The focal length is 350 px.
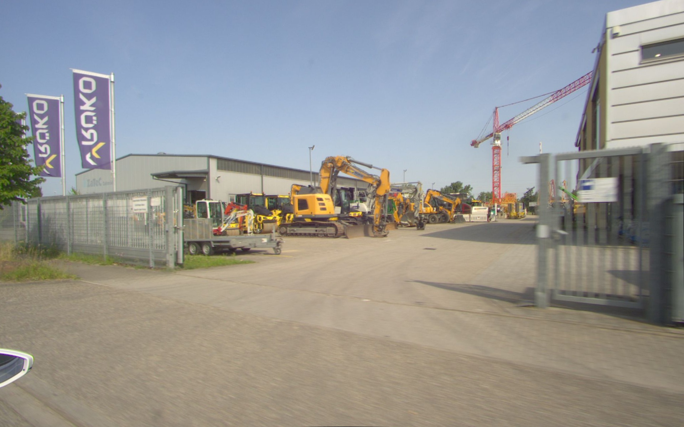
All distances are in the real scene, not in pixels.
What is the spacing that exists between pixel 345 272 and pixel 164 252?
4.89 meters

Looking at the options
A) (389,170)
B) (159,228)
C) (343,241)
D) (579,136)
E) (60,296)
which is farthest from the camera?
(579,136)

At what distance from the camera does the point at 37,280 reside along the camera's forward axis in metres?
7.95

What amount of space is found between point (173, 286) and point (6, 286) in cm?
366

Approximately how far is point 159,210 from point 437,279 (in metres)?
7.62

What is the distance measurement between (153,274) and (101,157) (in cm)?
568

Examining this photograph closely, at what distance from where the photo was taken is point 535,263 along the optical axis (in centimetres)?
968

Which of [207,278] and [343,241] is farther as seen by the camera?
[343,241]

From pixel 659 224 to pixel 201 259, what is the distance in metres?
10.4

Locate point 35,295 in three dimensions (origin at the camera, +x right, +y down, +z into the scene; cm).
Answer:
(-581, 137, 663)

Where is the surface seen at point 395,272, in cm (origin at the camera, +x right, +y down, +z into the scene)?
(129, 124, 856)

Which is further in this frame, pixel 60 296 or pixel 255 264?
pixel 255 264

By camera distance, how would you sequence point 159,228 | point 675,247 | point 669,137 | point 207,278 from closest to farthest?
point 675,247, point 207,278, point 159,228, point 669,137

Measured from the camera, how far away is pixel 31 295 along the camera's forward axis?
21.7 feet

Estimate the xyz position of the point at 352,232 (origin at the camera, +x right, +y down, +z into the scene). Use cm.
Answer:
(57, 70, 2000)

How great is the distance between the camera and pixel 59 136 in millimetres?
14050

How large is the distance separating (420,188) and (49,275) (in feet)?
72.5

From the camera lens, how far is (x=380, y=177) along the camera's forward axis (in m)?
19.8

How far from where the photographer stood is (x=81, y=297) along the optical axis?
6.38m

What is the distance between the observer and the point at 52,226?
13.5m

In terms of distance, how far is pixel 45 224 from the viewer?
551 inches

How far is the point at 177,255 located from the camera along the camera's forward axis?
9254mm

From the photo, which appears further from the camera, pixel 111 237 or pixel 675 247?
pixel 111 237
